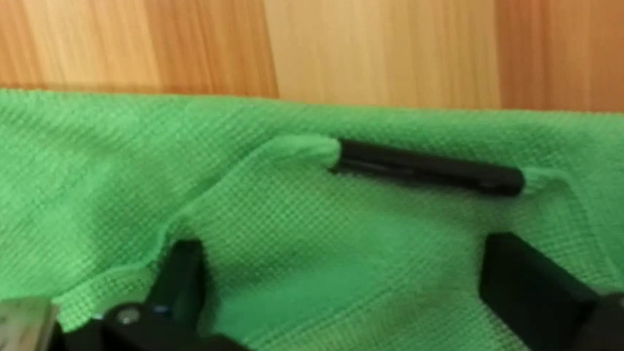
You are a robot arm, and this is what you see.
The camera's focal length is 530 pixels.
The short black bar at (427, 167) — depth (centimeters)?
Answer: ~15.3 centimeters
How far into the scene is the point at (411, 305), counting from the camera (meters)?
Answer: ~0.162 meters
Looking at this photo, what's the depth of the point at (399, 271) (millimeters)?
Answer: ~160 millimeters
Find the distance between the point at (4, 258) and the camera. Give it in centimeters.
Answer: ~14.8 centimeters
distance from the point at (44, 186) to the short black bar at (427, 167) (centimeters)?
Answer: ~10.9 centimeters
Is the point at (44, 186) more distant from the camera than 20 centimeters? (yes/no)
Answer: No
